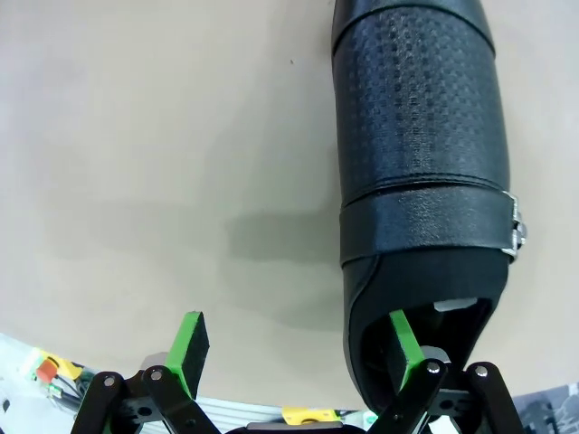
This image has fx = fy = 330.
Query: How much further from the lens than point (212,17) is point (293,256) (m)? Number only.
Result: 0.061
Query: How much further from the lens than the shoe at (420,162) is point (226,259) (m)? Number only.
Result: 0.113
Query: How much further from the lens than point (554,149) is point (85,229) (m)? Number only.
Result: 0.062
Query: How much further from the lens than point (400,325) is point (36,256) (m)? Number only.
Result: 0.130
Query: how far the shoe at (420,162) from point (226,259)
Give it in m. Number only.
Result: 0.151
